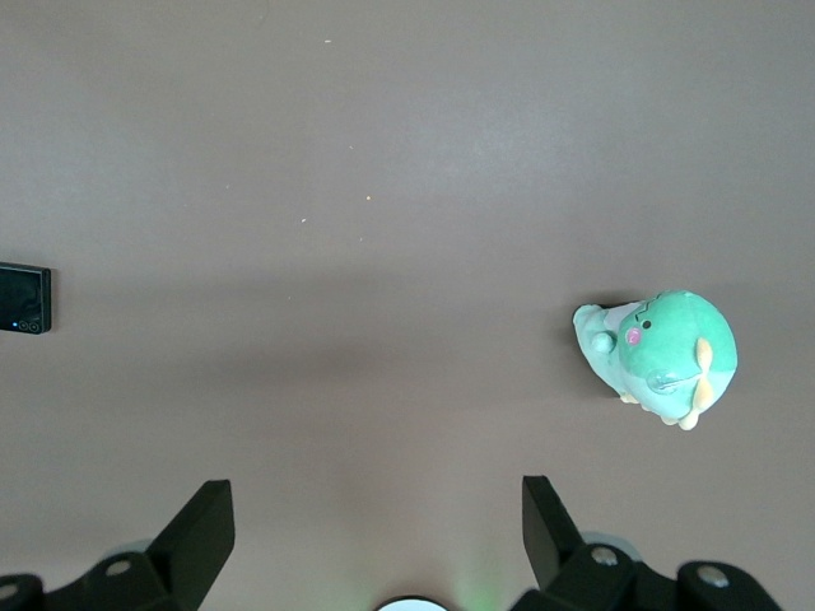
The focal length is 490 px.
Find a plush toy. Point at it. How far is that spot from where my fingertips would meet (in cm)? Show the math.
Where the fingertips would meet: at (378, 486), depth ~ 16.4 cm
Plush toy: at (664, 350), depth ~ 44.6 cm
Forward = object depth - fingertip depth = 44.6 - 16.4 = 28.2 cm
Right of the fingertips ~ 24.1 cm
Down from the fingertips ~ -2.0 cm
Total distance = sqrt(forward**2 + right**2 + down**2) = sqrt(28.2**2 + 24.1**2 + (-2.0)**2) = 37.1 cm
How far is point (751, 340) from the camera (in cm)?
61.4
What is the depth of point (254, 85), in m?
0.561
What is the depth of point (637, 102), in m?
0.558
